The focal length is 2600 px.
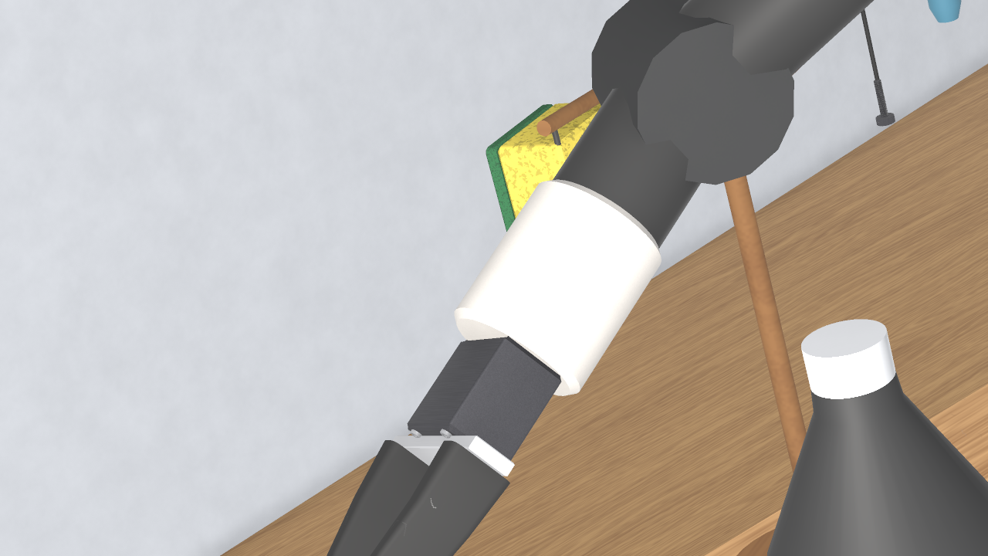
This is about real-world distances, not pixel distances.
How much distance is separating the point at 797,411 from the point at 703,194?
3.12 m

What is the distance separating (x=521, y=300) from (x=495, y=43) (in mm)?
3093

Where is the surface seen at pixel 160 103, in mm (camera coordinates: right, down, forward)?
(-469, -245, 3657)

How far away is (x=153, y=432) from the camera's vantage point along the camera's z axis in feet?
12.14

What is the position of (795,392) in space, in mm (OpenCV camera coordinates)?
(156, 59, 1343)

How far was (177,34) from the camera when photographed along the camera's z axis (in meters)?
3.67

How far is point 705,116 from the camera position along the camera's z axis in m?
1.04

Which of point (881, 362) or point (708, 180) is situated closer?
point (881, 362)

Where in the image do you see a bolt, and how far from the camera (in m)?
(884, 116), 1.329 m

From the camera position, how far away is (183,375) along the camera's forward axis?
372.6 cm

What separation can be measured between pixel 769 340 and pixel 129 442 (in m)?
2.44

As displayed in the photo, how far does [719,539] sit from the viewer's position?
3.45m

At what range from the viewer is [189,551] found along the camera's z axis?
148.11 inches

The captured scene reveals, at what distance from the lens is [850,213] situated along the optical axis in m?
4.43

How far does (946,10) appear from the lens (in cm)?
114.4

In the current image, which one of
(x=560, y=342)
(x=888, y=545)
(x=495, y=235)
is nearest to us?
(x=888, y=545)

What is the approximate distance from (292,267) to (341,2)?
1.315ft

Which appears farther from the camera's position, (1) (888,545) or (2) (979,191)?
(2) (979,191)
